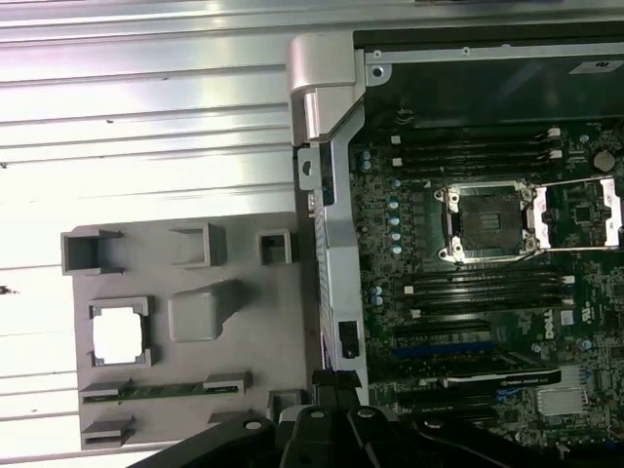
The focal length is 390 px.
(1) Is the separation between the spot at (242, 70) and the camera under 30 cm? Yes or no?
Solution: no
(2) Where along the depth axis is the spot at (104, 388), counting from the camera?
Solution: 34.0 cm
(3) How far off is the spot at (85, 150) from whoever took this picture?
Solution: 37.5 cm
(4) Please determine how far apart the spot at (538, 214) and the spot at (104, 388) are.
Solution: 42.5 cm
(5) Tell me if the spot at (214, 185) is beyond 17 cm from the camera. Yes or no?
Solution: yes
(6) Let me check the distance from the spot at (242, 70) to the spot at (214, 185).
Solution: 11.8 cm
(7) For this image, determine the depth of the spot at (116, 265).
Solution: 36.4 cm
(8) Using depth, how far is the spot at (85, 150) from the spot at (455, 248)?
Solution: 36.9 cm
